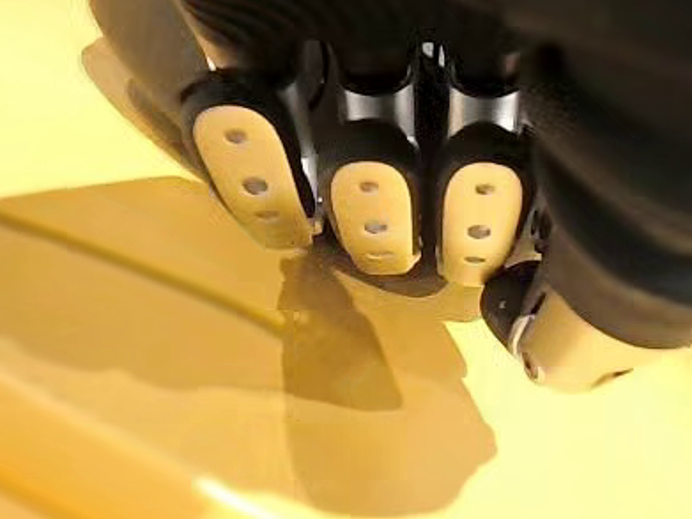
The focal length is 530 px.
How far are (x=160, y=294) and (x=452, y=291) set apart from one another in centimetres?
6.9

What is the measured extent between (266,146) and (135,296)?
0.04 m

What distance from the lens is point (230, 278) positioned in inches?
5.68

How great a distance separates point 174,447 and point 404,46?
0.232 ft

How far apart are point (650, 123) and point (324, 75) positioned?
0.250ft

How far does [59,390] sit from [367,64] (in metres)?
0.07

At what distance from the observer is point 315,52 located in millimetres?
104

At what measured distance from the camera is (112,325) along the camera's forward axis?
9.9 centimetres

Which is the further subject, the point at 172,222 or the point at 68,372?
the point at 172,222

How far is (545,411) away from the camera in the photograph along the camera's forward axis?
0.396 feet

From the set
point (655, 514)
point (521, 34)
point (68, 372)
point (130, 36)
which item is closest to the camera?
point (521, 34)

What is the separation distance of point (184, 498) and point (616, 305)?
0.204ft

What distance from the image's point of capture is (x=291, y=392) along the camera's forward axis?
0.13 m

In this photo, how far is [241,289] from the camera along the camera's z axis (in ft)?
0.48

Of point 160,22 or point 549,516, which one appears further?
point 160,22

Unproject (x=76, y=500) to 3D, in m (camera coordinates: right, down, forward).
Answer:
(-0.035, 0.032, 0.075)

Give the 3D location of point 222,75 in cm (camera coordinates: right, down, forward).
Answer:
(-1.9, -3.0, 9.4)

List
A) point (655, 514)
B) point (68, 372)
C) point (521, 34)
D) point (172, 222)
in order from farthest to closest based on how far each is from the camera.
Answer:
point (172, 222), point (655, 514), point (68, 372), point (521, 34)

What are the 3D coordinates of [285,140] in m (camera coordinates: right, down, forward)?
(-0.010, -0.022, 0.103)

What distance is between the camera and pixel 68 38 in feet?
0.57

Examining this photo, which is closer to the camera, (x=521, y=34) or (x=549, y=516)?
(x=521, y=34)

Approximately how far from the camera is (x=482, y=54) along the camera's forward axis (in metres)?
0.09

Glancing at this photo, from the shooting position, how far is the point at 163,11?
0.16 metres
